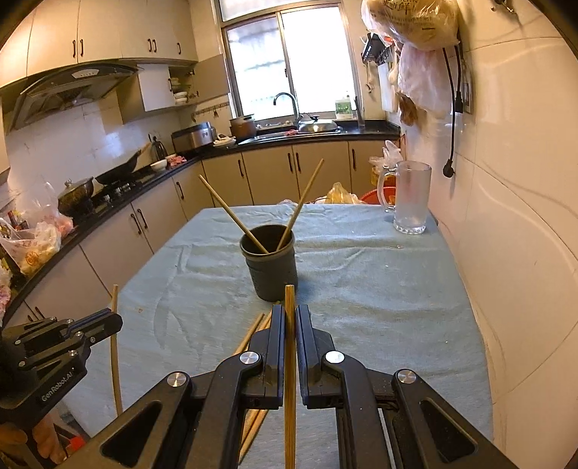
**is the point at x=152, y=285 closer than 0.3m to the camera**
no

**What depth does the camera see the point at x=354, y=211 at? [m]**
0.598m

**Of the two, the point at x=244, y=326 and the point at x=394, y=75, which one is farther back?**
the point at x=394, y=75

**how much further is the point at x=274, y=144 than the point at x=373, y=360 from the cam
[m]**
1.246m

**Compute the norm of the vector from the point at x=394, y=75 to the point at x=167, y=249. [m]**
1.042m

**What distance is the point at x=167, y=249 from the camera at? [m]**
0.566m

